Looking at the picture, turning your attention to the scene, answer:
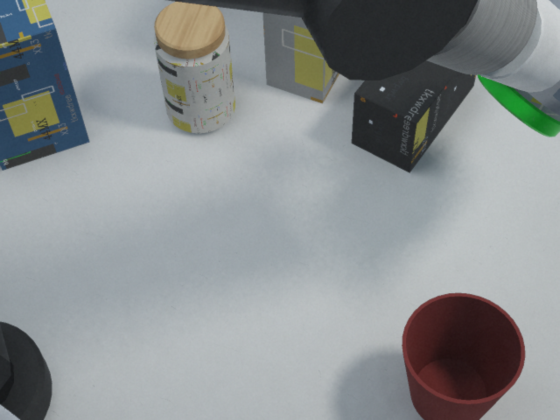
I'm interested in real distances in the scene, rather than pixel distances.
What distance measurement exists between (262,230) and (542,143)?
0.926 feet

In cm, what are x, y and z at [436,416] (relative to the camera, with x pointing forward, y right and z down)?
(76.6, 12.0, 16.0)

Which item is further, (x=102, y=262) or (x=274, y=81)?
(x=274, y=81)

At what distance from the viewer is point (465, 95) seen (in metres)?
0.978

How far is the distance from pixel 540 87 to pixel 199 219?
36.0 cm

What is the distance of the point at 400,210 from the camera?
2.982ft

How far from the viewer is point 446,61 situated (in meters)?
0.594

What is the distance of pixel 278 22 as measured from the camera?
0.913 m

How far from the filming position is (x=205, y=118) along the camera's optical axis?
0.939 meters

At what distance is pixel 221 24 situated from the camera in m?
0.877

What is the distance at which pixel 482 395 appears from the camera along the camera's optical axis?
0.803 meters

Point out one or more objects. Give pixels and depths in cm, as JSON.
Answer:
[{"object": "jar", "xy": [194, 66], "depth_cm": 87.8}]

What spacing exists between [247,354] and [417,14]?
1.342 feet

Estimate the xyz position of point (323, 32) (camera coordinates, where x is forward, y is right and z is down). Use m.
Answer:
(0.488, 0.021, -0.087)

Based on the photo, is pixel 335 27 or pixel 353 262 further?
pixel 353 262

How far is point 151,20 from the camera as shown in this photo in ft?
3.443

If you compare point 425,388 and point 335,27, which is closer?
point 335,27

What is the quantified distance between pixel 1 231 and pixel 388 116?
0.366 meters
